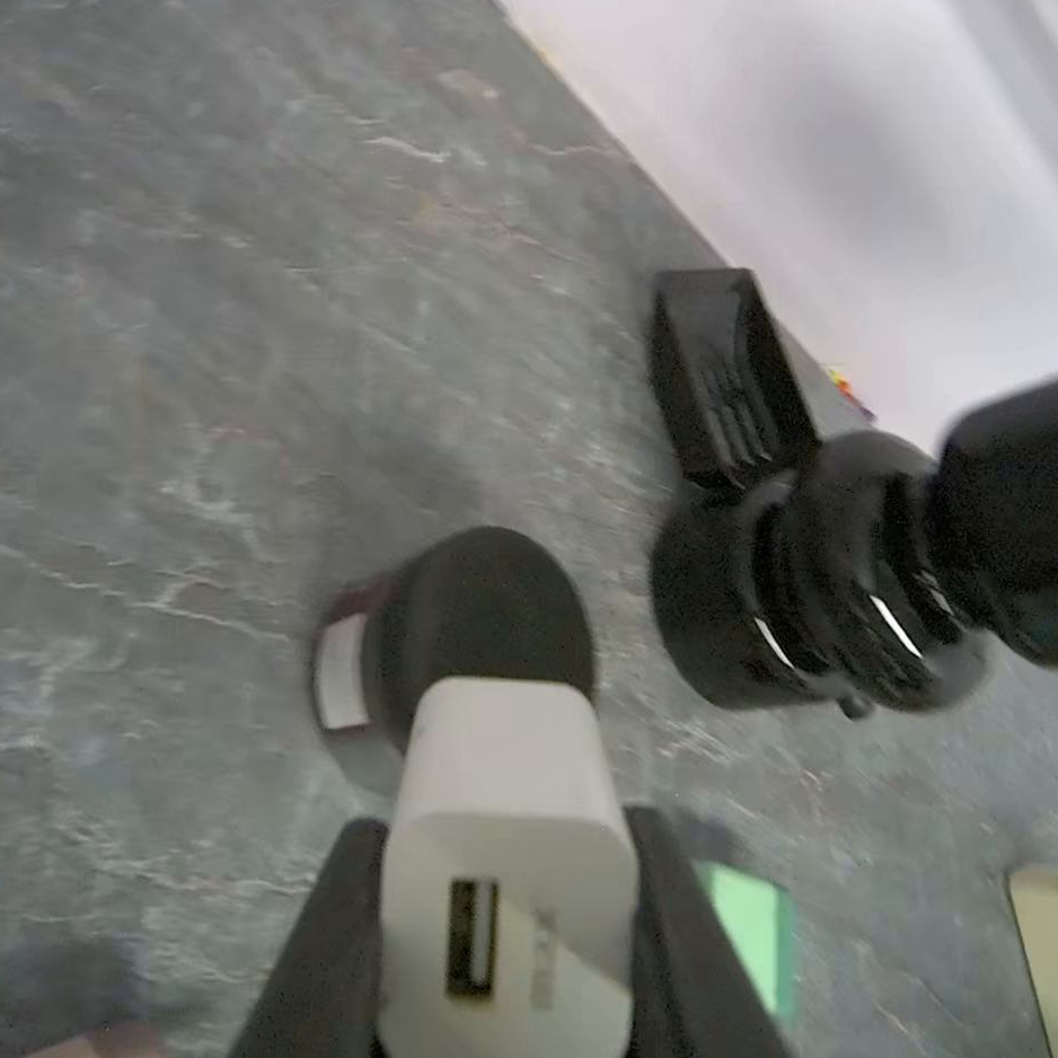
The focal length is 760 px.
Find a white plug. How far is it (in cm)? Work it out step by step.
Location: (508, 849)
Edge pixels: (383, 876), (637, 889)
Span in the image = √((637 - 383)² + (889 - 876)²) = 254 px
Physical span ≈ 2.4 cm
Depth = focal length × physical span / span in the image = 760 × 2.4 / 254 = 7.2 cm
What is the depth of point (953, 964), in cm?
38.6
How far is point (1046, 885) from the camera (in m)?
0.429
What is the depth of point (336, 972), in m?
0.069
